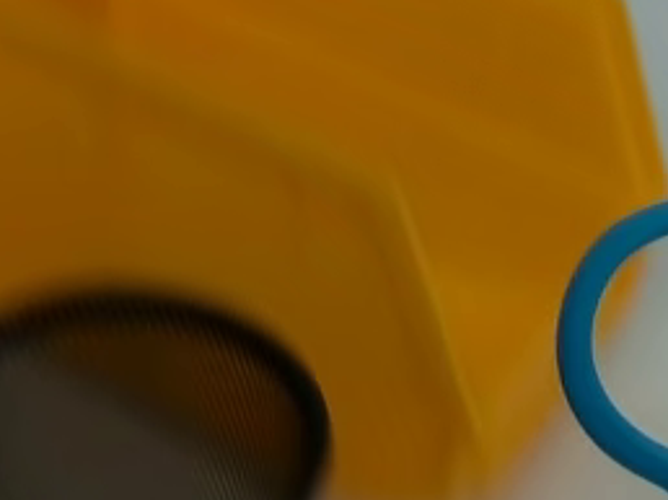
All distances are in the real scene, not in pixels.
(1) Say how far the spot at pixel (156, 136) is from the spot at pixel (508, 252).
Solution: About 6.9 in
(2) If you measured from the camera, would the spot at pixel (508, 252) or the spot at pixel (156, 136) be closer?
Solution: The spot at pixel (156, 136)
(3) Identify the one closer to the camera: the spot at pixel (664, 330) or the spot at pixel (185, 211).
Solution: The spot at pixel (185, 211)
